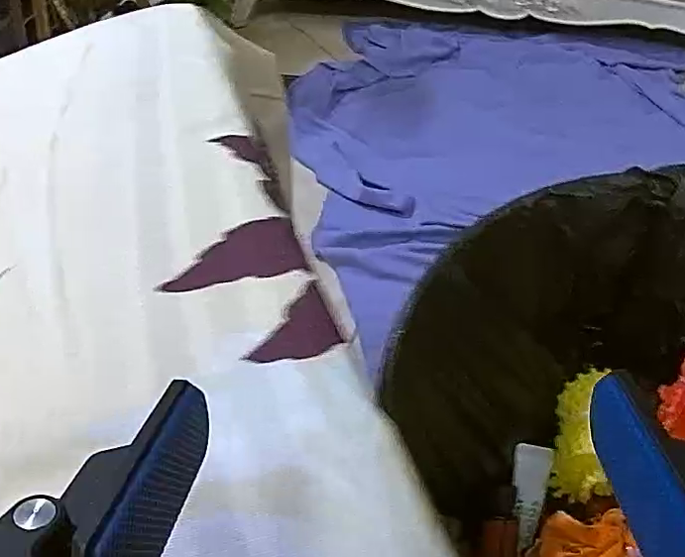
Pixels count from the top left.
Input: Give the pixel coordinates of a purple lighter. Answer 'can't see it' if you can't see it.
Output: can't see it
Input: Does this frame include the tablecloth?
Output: Yep
